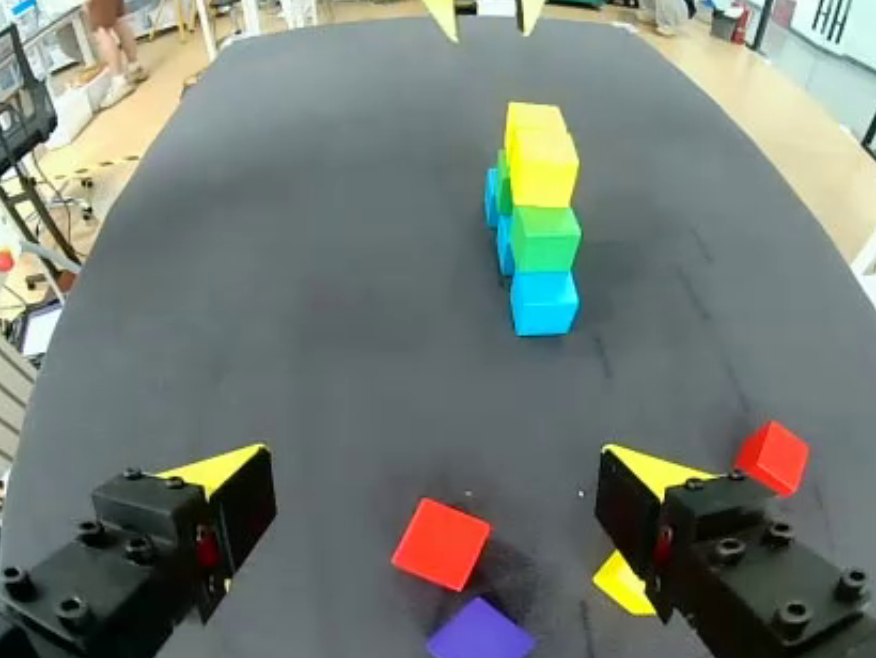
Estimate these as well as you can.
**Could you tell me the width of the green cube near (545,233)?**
1.4 in

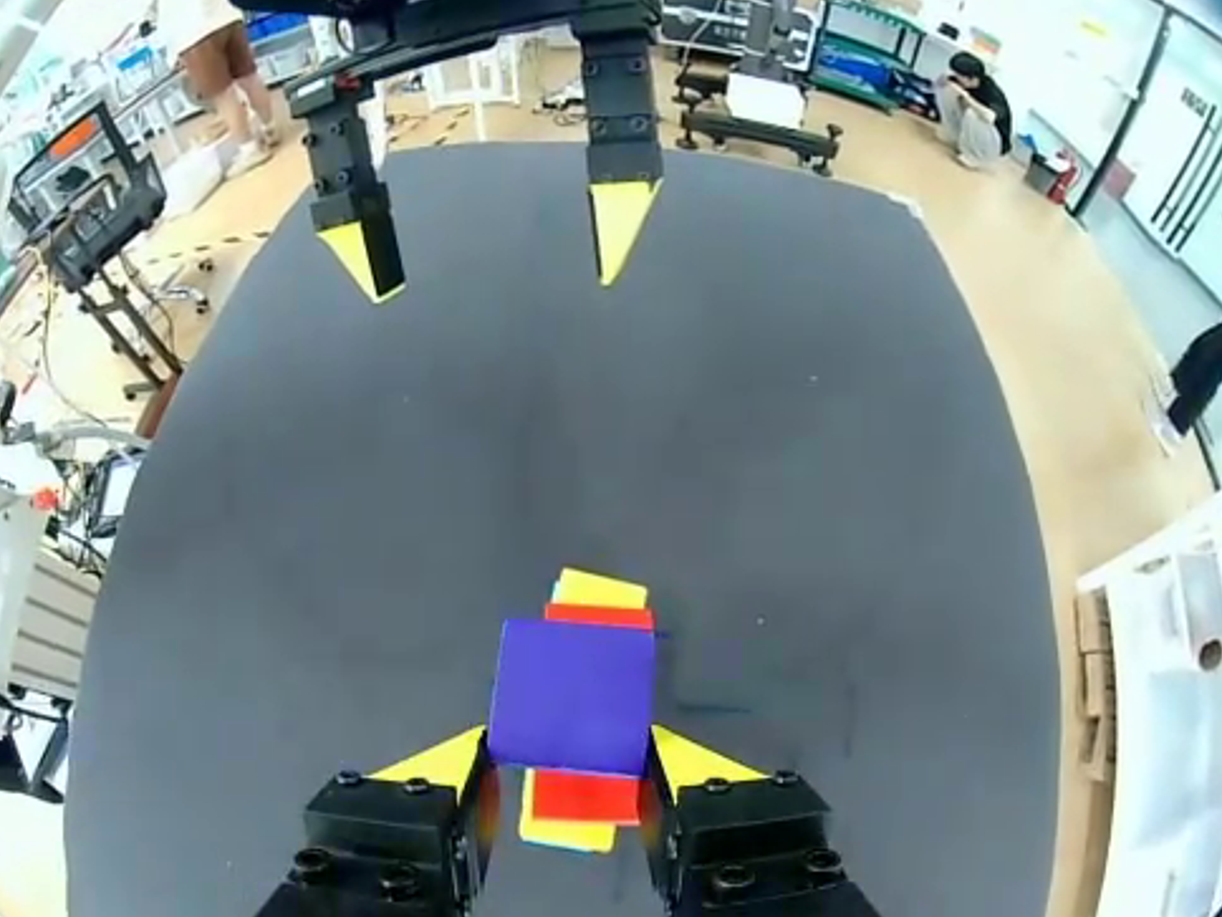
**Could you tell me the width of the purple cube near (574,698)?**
1.2 in

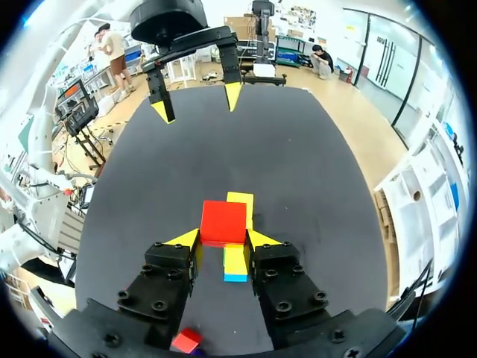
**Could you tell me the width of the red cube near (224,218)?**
1.2 in

